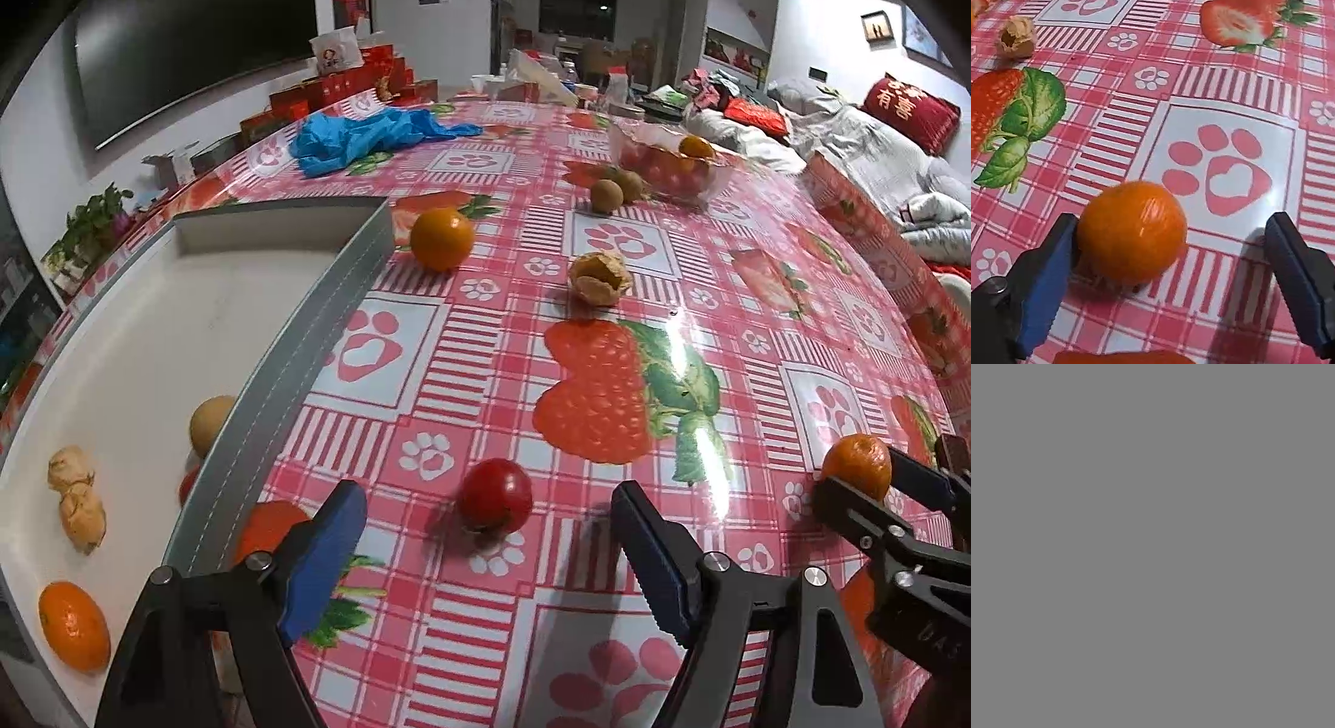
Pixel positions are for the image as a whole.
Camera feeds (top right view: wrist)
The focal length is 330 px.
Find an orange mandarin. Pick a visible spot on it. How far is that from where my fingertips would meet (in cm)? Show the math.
Where the fingertips would meet: at (1174, 225), depth ≈ 12.9 cm
Orange mandarin: at (1132, 232), depth ≈ 9.7 cm
Ahead = object depth - fingertip depth = 9.7 - 12.9 = -3.2 cm
Right of the fingertips ≈ -1.3 cm
Down from the fingertips ≈ -0.7 cm
Distance = √(ahead² + right² + down²) = √((-3.2)² + (-1.3)² + (-0.7)²) = 3.5 cm
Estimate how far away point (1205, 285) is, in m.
0.112
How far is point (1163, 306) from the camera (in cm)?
10.8
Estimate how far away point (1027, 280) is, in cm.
7.4
